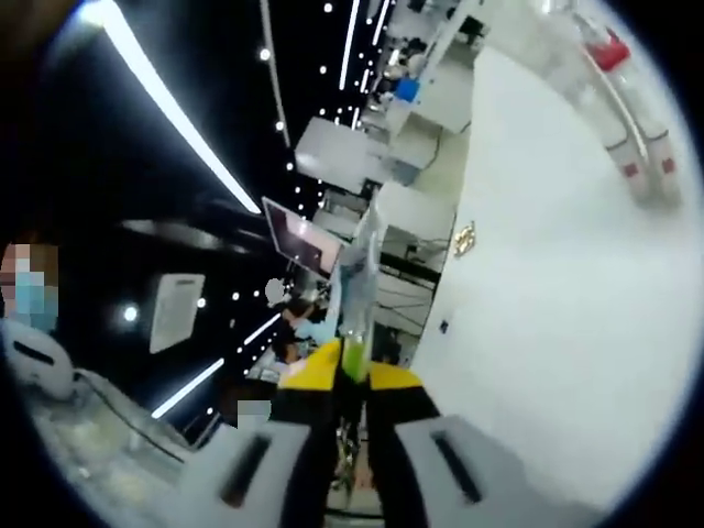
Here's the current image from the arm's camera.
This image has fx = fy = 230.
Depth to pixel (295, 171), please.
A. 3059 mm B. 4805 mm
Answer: B
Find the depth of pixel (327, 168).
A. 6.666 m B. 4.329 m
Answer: B
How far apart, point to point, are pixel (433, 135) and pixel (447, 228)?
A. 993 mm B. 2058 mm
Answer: B
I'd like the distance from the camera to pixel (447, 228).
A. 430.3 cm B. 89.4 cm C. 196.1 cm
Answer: C
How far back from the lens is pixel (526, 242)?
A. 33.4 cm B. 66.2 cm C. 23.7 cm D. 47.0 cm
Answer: C
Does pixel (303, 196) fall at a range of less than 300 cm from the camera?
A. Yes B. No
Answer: B
